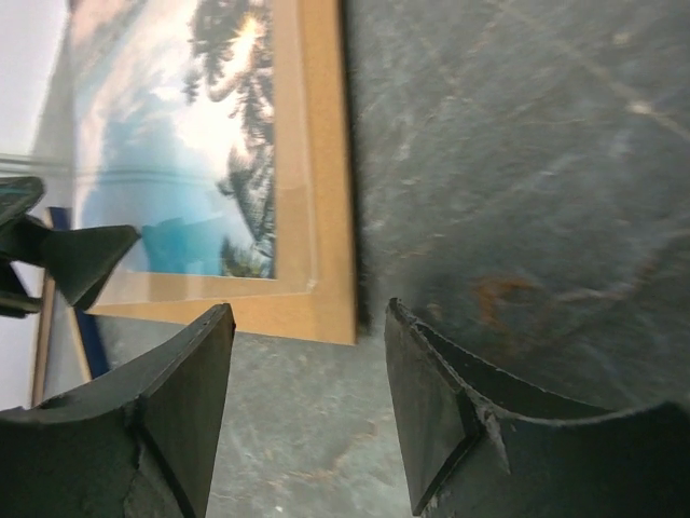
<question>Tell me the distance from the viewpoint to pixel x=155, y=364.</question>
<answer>91 mm</answer>
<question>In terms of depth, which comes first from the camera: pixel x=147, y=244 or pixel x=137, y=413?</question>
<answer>pixel x=137, y=413</answer>
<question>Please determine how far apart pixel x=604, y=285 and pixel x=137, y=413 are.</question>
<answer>101 mm</answer>
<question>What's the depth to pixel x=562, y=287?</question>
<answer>117 mm</answer>
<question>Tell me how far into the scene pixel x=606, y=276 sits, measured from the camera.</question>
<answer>110 mm</answer>
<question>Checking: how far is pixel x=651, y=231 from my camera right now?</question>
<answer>103 mm</answer>
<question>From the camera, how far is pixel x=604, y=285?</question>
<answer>110 mm</answer>
